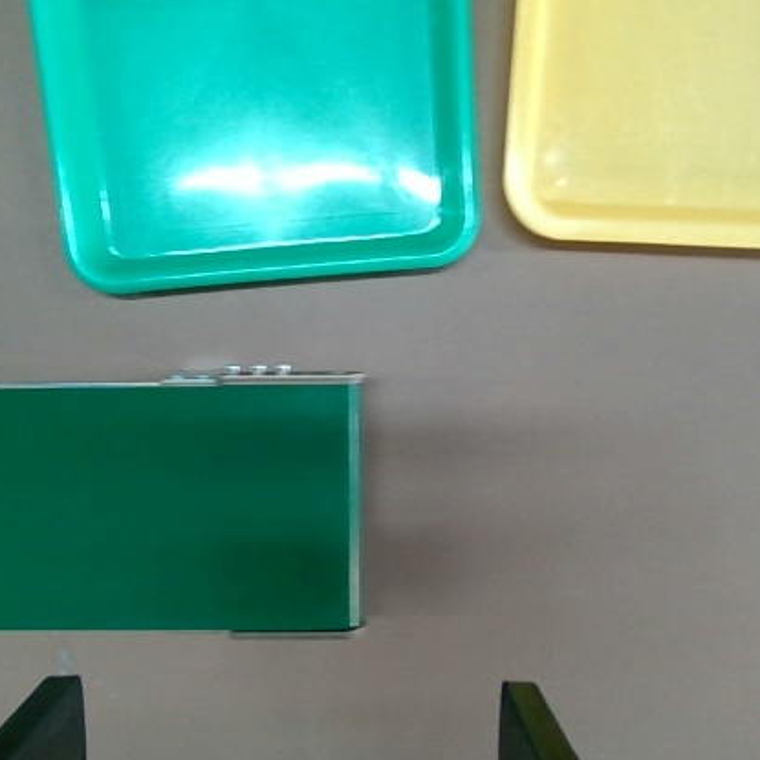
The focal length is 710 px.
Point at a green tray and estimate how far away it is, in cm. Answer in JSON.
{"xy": [240, 141], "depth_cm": 43.8}
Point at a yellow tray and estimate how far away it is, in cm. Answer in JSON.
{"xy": [709, 123], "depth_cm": 43.3}
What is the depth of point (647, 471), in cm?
47.9
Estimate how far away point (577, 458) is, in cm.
47.8
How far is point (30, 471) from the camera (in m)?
0.408
